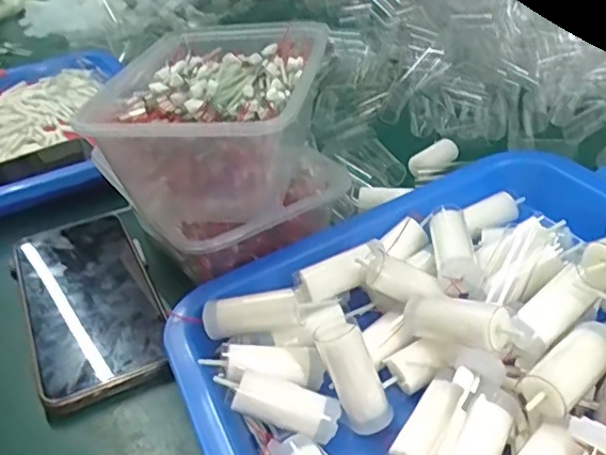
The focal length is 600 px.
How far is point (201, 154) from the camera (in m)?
0.33
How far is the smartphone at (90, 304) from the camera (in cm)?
37.8
